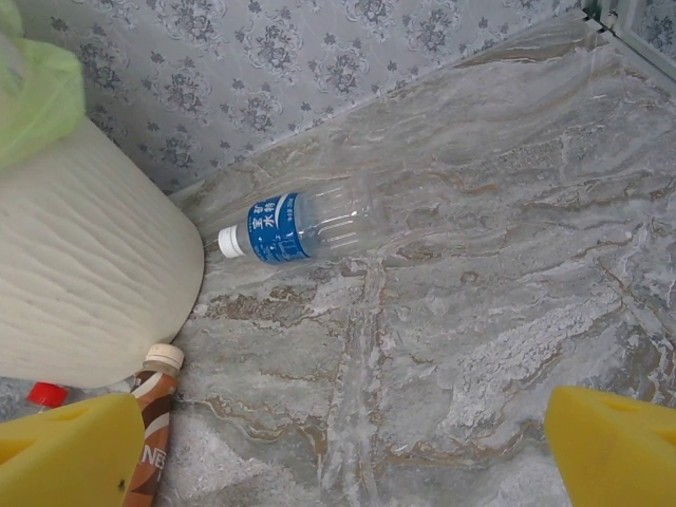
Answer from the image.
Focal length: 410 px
What's the range from the camera to pixel (276,98)? Round it.
=> 20 inches.
So how far is pixel (644,482) from pixel (479,417)? Round it.
=> 10 inches.
How far into the scene is pixel (237,208), counting from the camera? Round it.
=> 19 inches.
How far off is pixel (479,417) from whoever took this picture? Round it.
=> 11 inches.
Note to self: check how much farther pixel (355,456) is from the camera than pixel (644,482). Round it.
=> 9 inches.
From this vantage point, how far off is pixel (415,305)? Round it.
=> 14 inches.
What's the distance to pixel (39,337) from the camera position? Round it.
=> 12 inches.
How much distance lies between pixel (355,456) and pixel (39,337), point to point? Round it.
=> 10 inches.
